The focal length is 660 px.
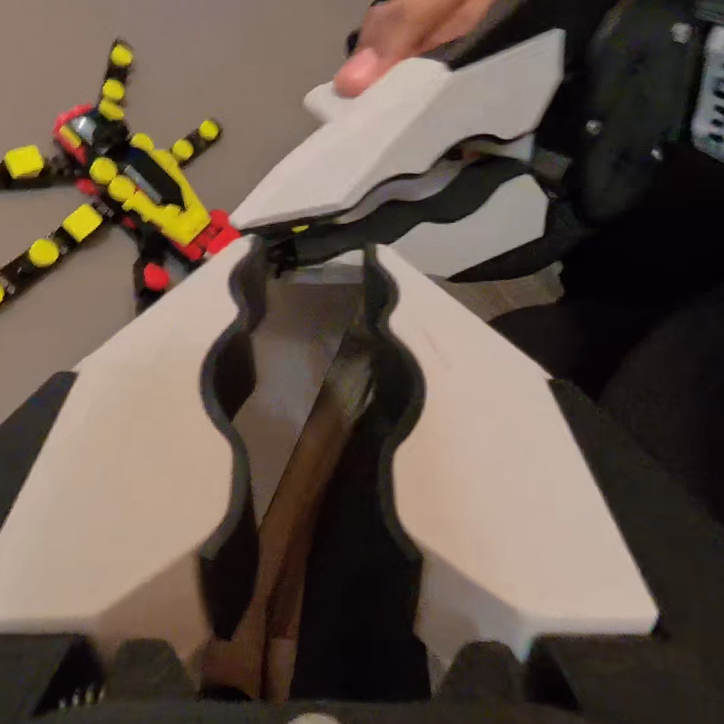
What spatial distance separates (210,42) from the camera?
0.32 metres

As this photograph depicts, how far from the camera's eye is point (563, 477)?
8.2 centimetres

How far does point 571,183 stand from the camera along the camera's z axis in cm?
21.1

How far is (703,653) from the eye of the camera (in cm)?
6.5

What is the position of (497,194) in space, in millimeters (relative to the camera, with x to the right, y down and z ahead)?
(39, -50, 190)

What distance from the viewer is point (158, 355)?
0.10 meters

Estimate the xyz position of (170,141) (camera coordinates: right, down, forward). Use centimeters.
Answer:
(-8.2, -9.5, 26.7)

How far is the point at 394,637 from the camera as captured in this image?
0.20 meters

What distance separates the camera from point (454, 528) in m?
0.07

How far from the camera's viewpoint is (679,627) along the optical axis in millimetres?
67

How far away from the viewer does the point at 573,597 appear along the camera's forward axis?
0.227 feet

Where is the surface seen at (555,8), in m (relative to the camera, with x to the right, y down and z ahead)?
(0.050, -0.094, 0.168)
